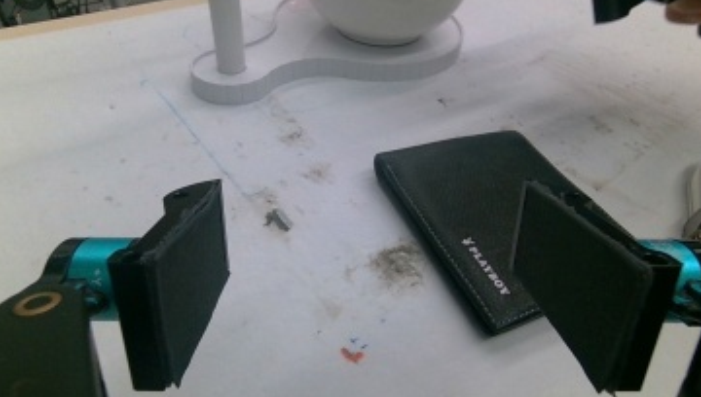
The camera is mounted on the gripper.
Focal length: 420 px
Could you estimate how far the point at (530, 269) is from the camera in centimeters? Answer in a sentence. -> The distance between the lens and the point at (530, 269) is 10.1cm.
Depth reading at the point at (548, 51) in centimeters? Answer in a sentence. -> The camera sees the point at (548, 51) at a depth of 40.3cm.
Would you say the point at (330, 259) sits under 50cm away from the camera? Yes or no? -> Yes.
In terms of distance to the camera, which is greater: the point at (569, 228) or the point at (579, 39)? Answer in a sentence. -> Comparing the point at (569, 228) with the point at (579, 39), the object at greater depth is the point at (579, 39).
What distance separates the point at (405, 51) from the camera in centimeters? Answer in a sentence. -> The point at (405, 51) has a depth from the camera of 34.8cm.
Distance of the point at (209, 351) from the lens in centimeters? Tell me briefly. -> The point at (209, 351) lies at roughly 17.3cm from the camera.
